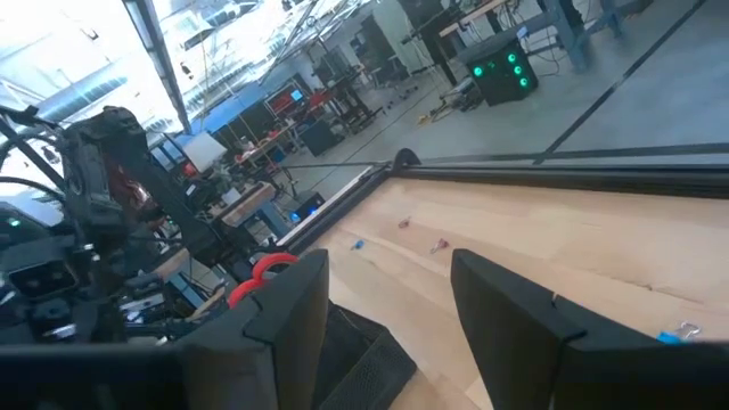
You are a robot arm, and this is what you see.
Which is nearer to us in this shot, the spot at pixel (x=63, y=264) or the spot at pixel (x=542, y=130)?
spot at pixel (x=63, y=264)
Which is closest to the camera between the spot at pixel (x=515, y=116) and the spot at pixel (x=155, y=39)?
spot at pixel (x=515, y=116)
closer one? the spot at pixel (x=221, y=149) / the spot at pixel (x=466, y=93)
spot at pixel (x=221, y=149)
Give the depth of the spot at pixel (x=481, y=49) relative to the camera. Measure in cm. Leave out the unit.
340
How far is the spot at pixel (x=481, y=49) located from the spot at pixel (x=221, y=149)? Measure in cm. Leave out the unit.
248
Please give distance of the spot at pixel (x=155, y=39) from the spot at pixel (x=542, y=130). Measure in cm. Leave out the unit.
365
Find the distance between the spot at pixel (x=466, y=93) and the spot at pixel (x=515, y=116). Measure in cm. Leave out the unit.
114
